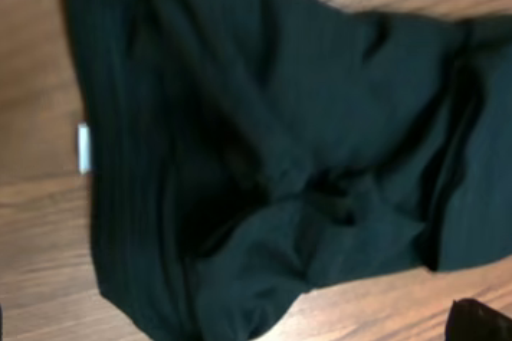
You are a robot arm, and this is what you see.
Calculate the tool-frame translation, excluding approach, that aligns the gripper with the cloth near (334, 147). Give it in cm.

Right: 6.2 centimeters; down: 4.3 centimeters.

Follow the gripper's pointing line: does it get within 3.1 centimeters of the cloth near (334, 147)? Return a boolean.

False

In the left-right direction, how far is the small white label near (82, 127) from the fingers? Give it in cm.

Left: 7.8 centimeters.

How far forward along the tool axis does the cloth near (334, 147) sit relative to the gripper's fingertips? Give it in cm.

About 16.8 centimeters.

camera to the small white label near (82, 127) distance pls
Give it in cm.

About 25.5 centimeters.

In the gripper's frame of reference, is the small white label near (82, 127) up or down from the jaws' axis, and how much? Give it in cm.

Down: 2.9 centimeters.

